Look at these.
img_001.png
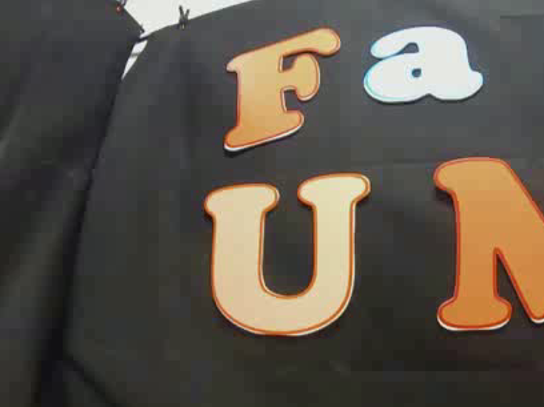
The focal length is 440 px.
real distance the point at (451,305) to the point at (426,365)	4.2 in.
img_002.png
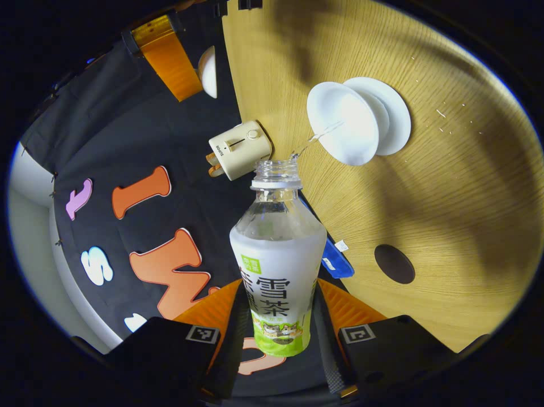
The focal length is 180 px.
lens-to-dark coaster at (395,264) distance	10.1 in.
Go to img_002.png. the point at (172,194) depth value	22.2 in.
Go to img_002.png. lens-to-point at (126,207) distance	20.7 in.
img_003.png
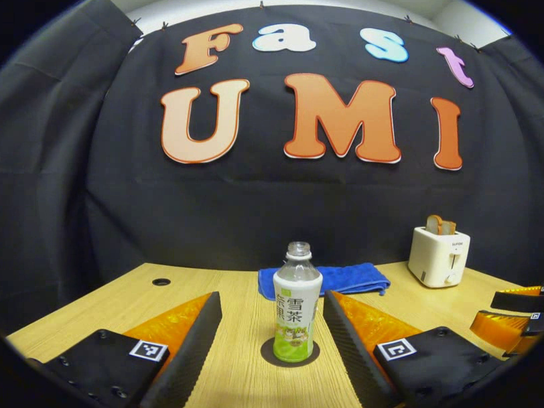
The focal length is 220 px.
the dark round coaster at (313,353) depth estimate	9.4 in.
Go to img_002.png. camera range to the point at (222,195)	22.9 in.
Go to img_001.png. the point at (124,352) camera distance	28.1 in.
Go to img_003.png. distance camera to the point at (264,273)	22.1 in.
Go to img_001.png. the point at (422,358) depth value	21.4 in.
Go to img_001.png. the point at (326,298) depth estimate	24.6 in.
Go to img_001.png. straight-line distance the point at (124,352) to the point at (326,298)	15.8 in.
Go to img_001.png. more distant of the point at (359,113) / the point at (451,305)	The point at (359,113).
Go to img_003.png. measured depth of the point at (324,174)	21.4 in.
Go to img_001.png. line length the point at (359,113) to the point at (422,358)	19.3 in.
